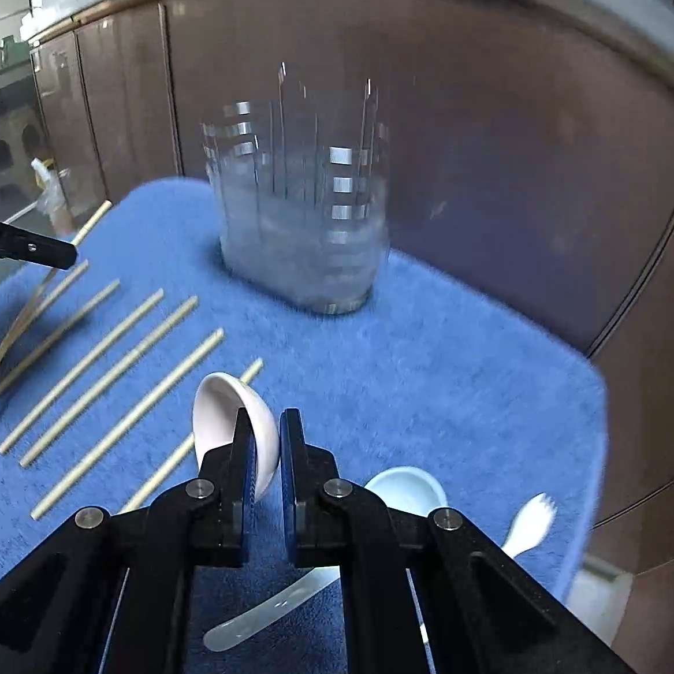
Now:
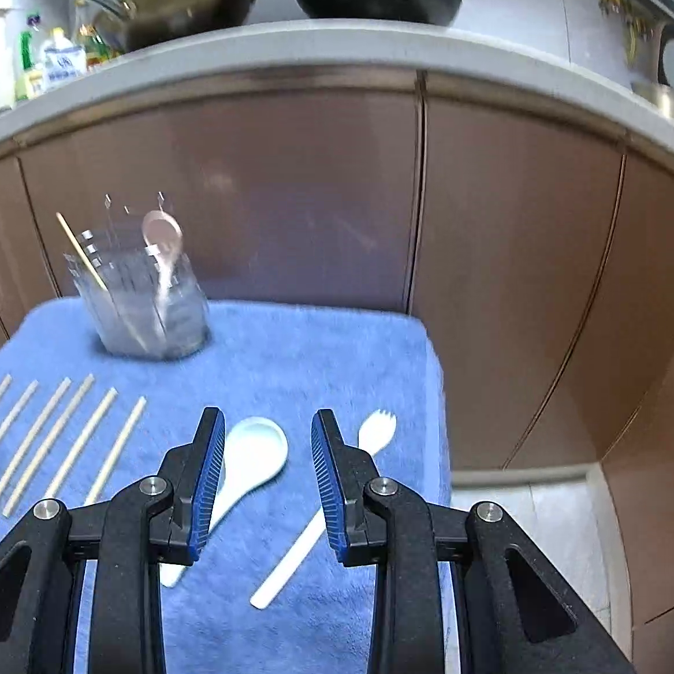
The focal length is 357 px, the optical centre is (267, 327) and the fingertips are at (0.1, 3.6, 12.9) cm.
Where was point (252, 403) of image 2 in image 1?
[408, 428]
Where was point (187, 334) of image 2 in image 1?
[350, 288]
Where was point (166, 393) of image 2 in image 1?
[293, 362]
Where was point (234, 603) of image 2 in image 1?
out of view
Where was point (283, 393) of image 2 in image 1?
[450, 424]
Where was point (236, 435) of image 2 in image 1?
[383, 484]
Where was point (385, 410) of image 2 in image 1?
[549, 497]
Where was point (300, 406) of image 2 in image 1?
[463, 452]
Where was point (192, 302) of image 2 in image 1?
[371, 249]
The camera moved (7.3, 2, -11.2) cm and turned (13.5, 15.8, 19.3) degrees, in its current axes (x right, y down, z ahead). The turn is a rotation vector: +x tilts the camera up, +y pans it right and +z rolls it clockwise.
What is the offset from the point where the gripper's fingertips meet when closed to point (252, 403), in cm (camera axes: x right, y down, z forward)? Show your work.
In image 1: (408, 428)
Lens distortion: too large to triangulate
Depth by eye ≈ 33.1 cm
Right of the camera ≈ -1.4 cm
Down from the camera ≈ 7.2 cm
From the fingertips = (right, down, depth) − fingertips = (-1.4, 7.2, 33.1) − (0.1, 3.6, 12.9) = (-1.5, 3.6, 20.2) cm
Would closing now pinch that exact spot? no
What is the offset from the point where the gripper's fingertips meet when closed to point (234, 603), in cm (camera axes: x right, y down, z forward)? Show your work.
In image 1: out of view, so can't triangulate
Depth by eye ≈ 18.2 cm
Right of the camera ≈ -2.2 cm
Down from the camera ≈ 18.2 cm
From the fingertips = (right, down, depth) − fingertips = (-2.2, 18.2, 18.2) − (0.1, 3.6, 12.9) = (-2.3, 14.6, 5.3) cm
Would closing now pinch that exact spot? no
